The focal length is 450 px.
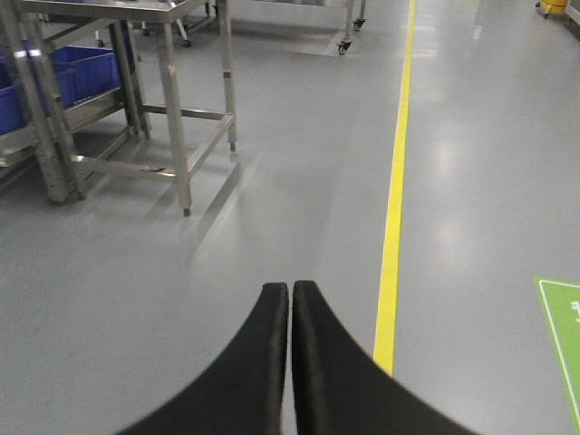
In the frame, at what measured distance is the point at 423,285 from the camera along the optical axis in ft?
4.584

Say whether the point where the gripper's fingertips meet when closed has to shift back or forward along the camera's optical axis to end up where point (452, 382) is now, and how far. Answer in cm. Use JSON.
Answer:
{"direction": "forward", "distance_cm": 100.8}

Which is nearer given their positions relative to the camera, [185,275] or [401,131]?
[185,275]

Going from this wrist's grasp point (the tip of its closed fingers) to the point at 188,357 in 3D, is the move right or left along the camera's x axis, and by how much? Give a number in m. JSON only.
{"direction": "left", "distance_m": 0.287}

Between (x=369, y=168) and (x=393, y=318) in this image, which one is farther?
(x=369, y=168)

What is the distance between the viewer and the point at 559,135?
8.221 feet

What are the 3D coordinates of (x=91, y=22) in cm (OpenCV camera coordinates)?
(-79.3, -73.0, 181.7)

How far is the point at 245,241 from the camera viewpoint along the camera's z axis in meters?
1.699

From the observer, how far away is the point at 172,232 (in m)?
1.737

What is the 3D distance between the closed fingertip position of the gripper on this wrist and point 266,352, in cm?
3.7

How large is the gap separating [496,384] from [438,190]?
891 mm

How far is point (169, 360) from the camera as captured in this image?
4.170 feet

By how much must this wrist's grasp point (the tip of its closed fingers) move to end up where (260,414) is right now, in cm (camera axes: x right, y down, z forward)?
(-0.4, -0.1, -5.8)

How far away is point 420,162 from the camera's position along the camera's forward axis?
2.043m

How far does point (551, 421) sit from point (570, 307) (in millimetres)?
417

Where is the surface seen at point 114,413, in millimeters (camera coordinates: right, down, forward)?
(-440, 530, 1139)

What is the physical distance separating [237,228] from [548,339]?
1089 millimetres

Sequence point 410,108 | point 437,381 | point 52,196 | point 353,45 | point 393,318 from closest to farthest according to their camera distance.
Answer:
point 437,381
point 393,318
point 52,196
point 410,108
point 353,45

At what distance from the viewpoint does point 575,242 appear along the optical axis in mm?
1751

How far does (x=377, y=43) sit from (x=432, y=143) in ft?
6.700

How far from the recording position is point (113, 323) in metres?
1.377

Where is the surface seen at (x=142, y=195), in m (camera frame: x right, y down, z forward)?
(-0.633, -0.035, 1.942)

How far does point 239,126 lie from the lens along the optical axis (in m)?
2.524

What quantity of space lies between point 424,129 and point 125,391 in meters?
1.834

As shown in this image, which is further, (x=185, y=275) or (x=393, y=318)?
(x=185, y=275)

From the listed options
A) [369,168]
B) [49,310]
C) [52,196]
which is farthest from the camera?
[369,168]

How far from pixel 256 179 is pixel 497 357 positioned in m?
1.233
